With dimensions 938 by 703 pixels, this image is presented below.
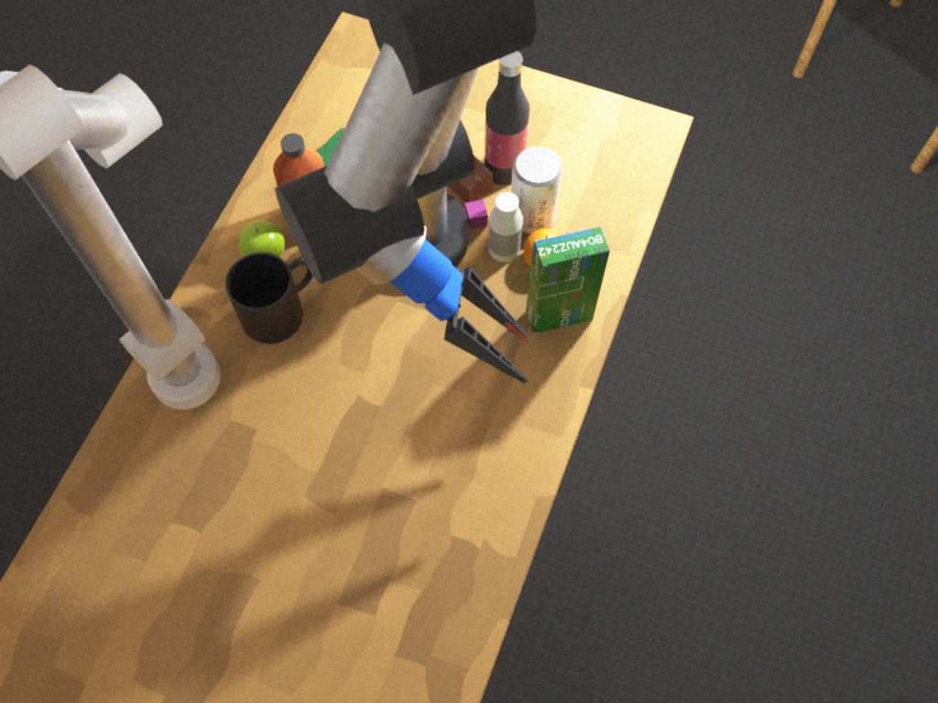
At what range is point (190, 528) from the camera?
3.978 ft

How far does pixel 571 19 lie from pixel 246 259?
159.2 centimetres

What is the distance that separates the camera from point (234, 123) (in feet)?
7.923

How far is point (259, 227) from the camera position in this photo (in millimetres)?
1339

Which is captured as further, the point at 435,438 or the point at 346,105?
the point at 346,105

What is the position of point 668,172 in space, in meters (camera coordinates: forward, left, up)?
(1.451, -0.294, 0.264)

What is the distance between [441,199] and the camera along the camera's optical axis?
1273 millimetres

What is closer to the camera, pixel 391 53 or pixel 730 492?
pixel 391 53

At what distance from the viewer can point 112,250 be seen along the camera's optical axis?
0.995 meters

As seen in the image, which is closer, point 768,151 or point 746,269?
point 746,269

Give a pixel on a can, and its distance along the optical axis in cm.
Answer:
(537, 187), 129.7 cm

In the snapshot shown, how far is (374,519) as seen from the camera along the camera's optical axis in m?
1.218

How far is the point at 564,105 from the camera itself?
150.6cm

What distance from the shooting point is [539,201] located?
1.327 meters

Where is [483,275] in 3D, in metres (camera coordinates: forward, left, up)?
(1.373, -0.020, 0.107)

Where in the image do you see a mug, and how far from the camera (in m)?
[265,288], 1.352 m

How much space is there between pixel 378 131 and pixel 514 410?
0.483 m

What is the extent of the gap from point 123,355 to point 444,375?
1098 mm

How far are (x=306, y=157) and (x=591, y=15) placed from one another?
5.046 ft
